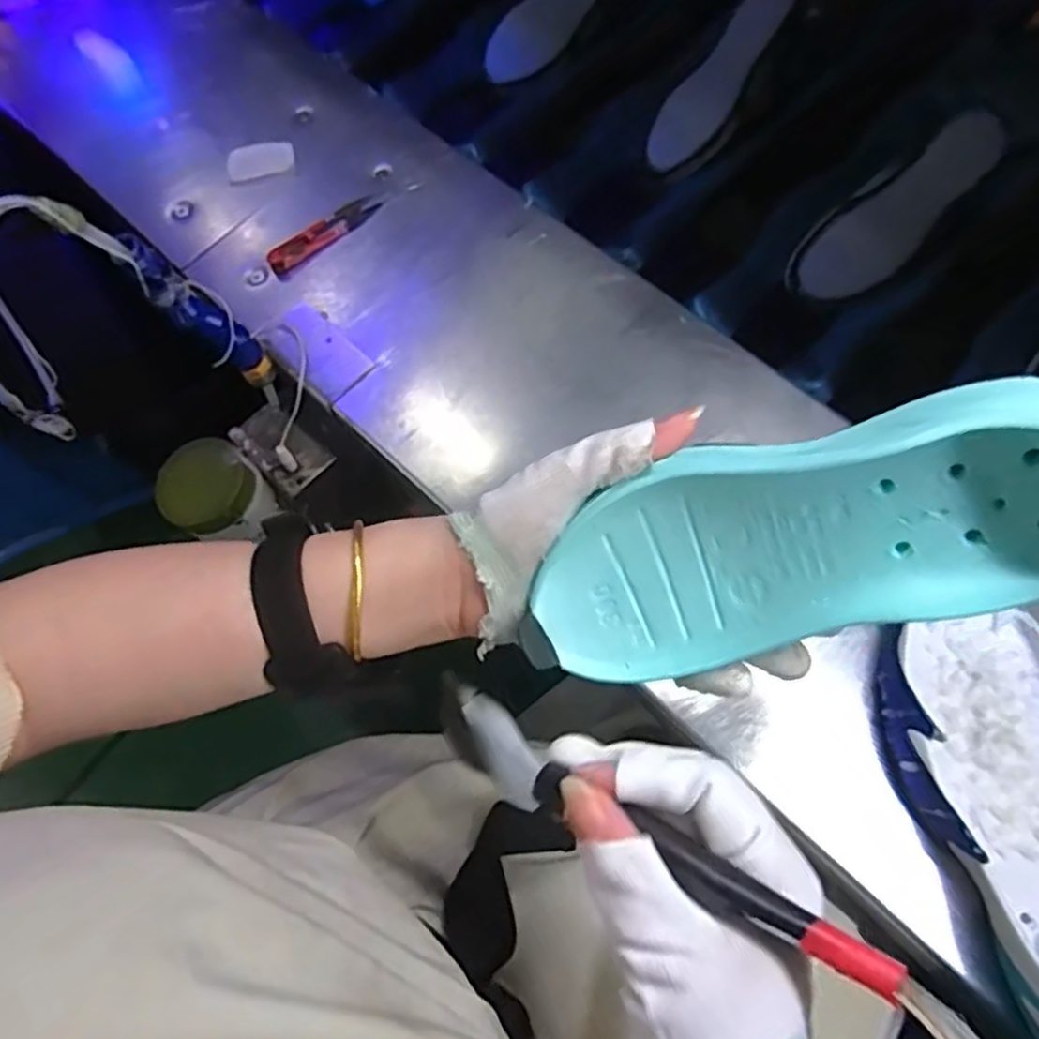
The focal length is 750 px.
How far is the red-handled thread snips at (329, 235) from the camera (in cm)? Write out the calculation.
Edges: (270, 268), (383, 198)
Real span ≈ 10.7 cm
Apparent span = √((383 − 270)² + (268 − 198)²) = 133 px
Depth = focal length × real span ÷ apparent span = 750 × 10.7 ÷ 133 = 60.3 cm
